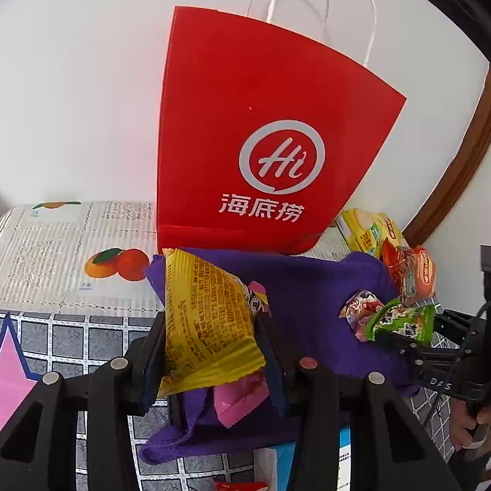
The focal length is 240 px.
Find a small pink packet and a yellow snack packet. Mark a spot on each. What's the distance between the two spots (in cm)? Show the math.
Small pink packet: pixel (237, 398), depth ≈ 17.9 cm
Yellow snack packet: pixel (211, 347), depth ≈ 8.7 cm
Gap across the image ≈ 9.1 cm
Depth gap = 17.9 - 8.7 = 9.2 cm
Distance = √(gap across the image² + depth gap²) = √(9.1² + 9.2²) = 12.9 cm
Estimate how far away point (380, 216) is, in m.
0.373
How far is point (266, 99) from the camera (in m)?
0.147
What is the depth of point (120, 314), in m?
0.235
